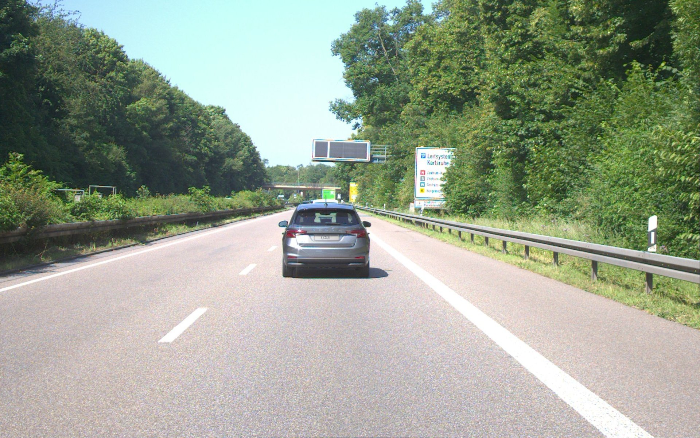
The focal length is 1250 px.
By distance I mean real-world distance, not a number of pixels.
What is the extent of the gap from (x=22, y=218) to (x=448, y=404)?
1856 centimetres

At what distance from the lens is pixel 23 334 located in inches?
556

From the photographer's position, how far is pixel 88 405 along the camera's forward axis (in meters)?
9.26

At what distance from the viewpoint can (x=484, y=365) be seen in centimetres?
1183

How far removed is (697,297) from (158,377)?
10.9 meters

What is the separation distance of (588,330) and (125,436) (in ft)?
27.0

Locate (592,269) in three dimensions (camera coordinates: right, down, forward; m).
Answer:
(5.27, 1.18, 26.89)

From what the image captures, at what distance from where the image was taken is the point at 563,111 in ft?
144

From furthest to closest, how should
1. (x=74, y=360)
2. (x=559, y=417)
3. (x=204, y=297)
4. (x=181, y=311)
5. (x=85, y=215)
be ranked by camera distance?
1. (x=85, y=215)
2. (x=204, y=297)
3. (x=181, y=311)
4. (x=74, y=360)
5. (x=559, y=417)

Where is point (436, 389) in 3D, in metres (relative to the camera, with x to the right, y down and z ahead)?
(0.73, 1.43, 10.34)

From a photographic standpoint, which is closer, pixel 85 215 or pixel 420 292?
pixel 420 292

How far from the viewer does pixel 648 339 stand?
14087 millimetres

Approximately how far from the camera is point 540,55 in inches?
1871

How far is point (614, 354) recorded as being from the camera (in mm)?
12730

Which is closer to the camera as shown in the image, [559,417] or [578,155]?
[559,417]

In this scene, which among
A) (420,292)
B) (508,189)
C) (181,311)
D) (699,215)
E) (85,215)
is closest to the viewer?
(181,311)

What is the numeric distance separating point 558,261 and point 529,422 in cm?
2238

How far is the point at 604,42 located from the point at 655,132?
16.3 m

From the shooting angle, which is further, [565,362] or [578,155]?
[578,155]

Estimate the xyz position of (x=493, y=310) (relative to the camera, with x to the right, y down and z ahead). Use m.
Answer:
(2.07, 1.35, 17.78)

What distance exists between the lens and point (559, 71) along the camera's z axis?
45.7 metres

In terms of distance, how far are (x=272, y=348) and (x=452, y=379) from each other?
2.73 metres

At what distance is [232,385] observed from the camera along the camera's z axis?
10.4 metres
